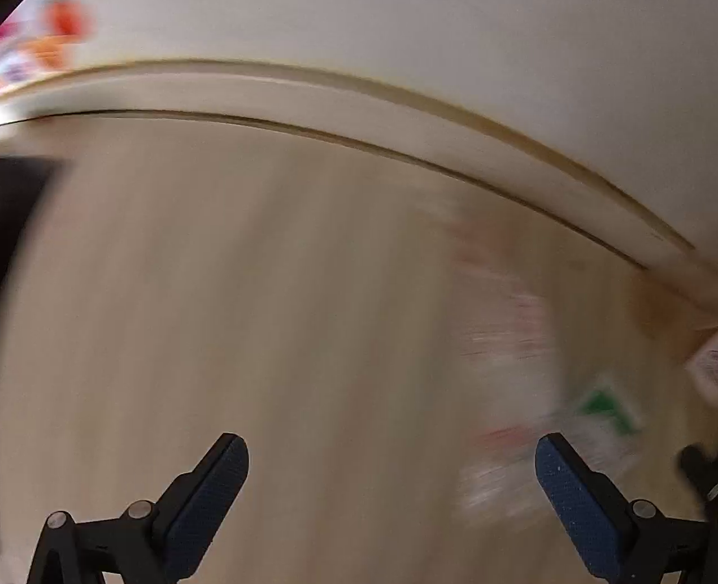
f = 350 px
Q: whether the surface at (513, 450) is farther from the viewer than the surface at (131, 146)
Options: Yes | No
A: No
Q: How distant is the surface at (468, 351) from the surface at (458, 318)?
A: 2.0 centimeters
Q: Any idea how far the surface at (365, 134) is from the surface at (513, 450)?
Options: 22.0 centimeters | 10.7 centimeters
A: 22.0 centimeters
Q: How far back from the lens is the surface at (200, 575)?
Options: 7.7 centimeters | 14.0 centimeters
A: 14.0 centimeters
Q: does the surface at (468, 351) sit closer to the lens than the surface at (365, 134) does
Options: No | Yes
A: Yes
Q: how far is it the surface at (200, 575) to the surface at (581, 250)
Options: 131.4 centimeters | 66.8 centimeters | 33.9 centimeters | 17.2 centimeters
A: 33.9 centimeters
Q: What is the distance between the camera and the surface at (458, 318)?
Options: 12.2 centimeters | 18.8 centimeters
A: 18.8 centimeters
